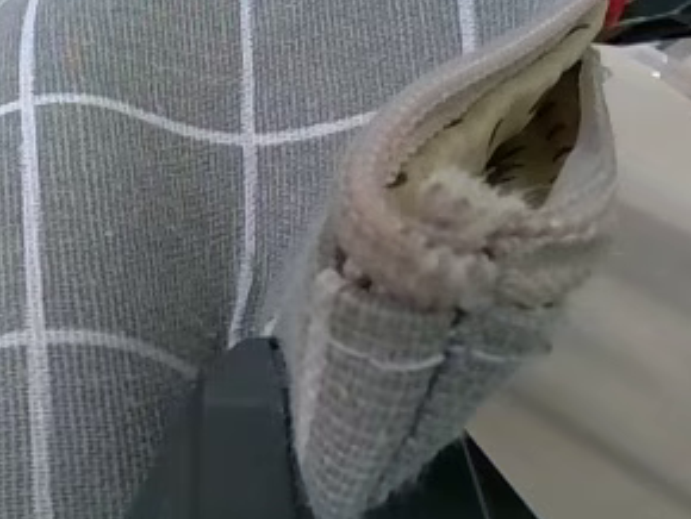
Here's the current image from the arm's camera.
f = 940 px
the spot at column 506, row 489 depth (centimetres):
6.8
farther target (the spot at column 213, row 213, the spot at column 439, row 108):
spot at column 213, row 213
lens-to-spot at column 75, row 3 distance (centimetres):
13.4
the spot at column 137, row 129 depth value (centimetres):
12.4
